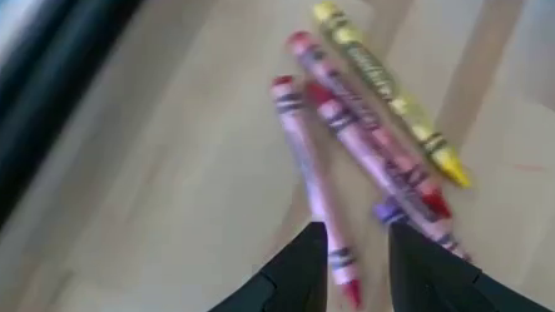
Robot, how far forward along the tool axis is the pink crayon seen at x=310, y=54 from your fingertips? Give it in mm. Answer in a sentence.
Counting only the direction the gripper points, the pink crayon seen at x=310, y=54 is ahead of the jaw tips by 67 mm.
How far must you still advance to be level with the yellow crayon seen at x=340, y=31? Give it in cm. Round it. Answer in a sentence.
To be level with the yellow crayon seen at x=340, y=31, the gripper must still advance 7 cm.
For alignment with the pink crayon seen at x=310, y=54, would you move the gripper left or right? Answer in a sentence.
With the gripper as reference, the pink crayon seen at x=310, y=54 sits to the left.
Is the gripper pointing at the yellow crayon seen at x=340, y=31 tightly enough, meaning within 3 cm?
No.
